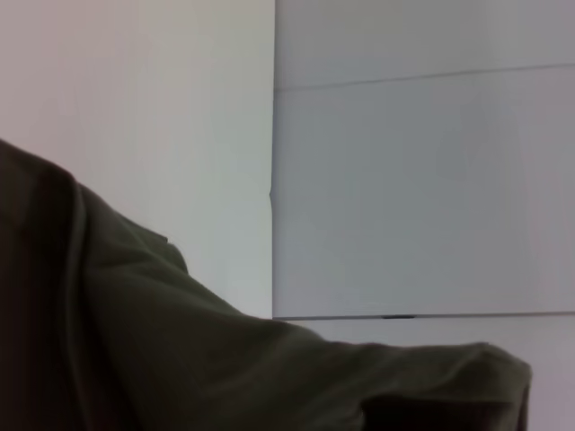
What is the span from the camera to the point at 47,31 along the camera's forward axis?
0.244 m

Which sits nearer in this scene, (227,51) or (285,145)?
(227,51)

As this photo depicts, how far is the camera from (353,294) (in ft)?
2.457

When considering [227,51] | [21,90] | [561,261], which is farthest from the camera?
[561,261]

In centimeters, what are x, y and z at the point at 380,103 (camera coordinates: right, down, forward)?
(14.8, -17.4, 82.5)

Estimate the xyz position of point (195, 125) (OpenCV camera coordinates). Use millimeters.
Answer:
(-71, -77, 450)

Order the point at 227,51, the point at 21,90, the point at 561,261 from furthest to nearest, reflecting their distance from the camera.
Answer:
1. the point at 561,261
2. the point at 227,51
3. the point at 21,90

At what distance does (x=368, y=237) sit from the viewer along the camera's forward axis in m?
0.769

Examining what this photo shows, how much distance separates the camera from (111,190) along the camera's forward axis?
0.971 ft

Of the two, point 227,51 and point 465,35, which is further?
point 465,35

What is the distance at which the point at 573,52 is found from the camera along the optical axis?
31.36 inches

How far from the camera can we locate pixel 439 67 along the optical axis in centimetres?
82.6

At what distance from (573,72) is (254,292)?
21.97 inches

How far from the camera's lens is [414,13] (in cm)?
85.5

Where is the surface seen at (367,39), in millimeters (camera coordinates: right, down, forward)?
(134, -279, 857)

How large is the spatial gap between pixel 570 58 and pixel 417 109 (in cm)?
22.7

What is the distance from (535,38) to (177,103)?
2.071ft

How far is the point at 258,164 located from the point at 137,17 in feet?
1.218

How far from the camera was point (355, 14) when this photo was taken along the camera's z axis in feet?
2.859

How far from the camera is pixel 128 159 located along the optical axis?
1.045 feet

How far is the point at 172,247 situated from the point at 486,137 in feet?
1.845

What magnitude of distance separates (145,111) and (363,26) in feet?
1.991
